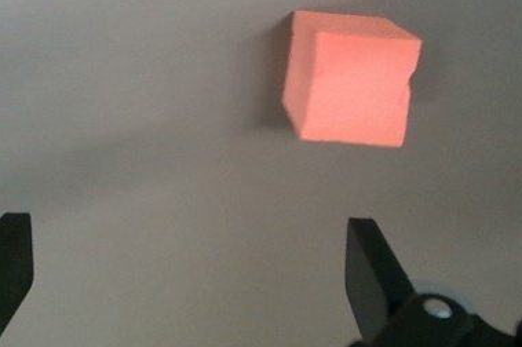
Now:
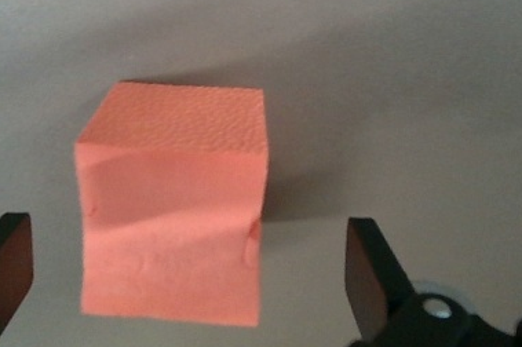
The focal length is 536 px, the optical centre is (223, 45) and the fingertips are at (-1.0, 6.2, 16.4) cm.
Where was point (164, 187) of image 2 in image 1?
[362, 59]
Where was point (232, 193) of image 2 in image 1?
[398, 62]
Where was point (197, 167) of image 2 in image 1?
[381, 47]
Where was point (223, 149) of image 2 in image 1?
[396, 38]
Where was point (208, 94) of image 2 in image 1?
[358, 17]
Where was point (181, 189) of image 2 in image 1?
[371, 60]
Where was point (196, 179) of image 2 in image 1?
[380, 54]
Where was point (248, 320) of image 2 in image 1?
[396, 142]
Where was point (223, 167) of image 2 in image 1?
[396, 47]
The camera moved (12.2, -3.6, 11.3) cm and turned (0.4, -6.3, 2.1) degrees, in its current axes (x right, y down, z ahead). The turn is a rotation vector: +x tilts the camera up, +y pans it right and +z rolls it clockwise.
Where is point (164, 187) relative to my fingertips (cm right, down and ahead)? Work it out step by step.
Same point in image 1: (362, 59)
Lens distortion: small
Corrected for the turn = (362, 59) rotated by (-0.4, 6.3, -2.1) degrees = (428, 57)
Shift in x = 428 - 164 = 264 px
Pixels from centre = 428 - 223 = 205 px
Depth = (focal length · move right - pixels from centre · move ahead) / shift = (536 · 12.2 - 205 · 11.3) / 264 = (6539.2 - 2316.5) / 264 = 4222.7 / 264 = 16.0 cm
Right of the camera = (x - centre x) · depth / focal length = (164 - 223) · 16.0 / 536 = -1.8 cm
Down from the camera = (y - centre y) · depth / focal length = (187 - 45) · 16.0 / 536 = 4.2 cm
Offset = (right, down, depth) - fingertips = (-1.8, 4.2, 16.0) - (-1.0, 6.2, 16.4) = (-0.8, -2.0, -0.4) cm
Between the fingers? no
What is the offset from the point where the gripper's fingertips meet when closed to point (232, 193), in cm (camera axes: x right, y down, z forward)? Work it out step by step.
Same point in image 1: (398, 62)
Lens distortion: small
Corrected for the turn = (398, 62) rotated by (-0.4, 6.3, -2.1) degrees = (467, 59)
Shift in x = 467 - 232 = 235 px
Pixels from centre = 467 - 223 = 244 px
Depth = (focal length · move right - pixels from centre · move ahead) / shift = (536 · 12.2 - 244 · 11.3) / 235 = (6539.2 - 2757.2) / 235 = 3782 / 235 = 16.1 cm
Right of the camera = (x - centre x) · depth / focal length = (232 - 223) · 16.1 / 536 = 0.3 cm
Down from the camera = (y - centre y) · depth / focal length = (193 - 45) · 16.1 / 536 = 4.4 cm
Offset = (right, down, depth) - fingertips = (0.3, 4.4, 16.1) - (-1.0, 6.2, 16.4) = (1.3, -1.8, -0.3) cm
Between the fingers? maybe
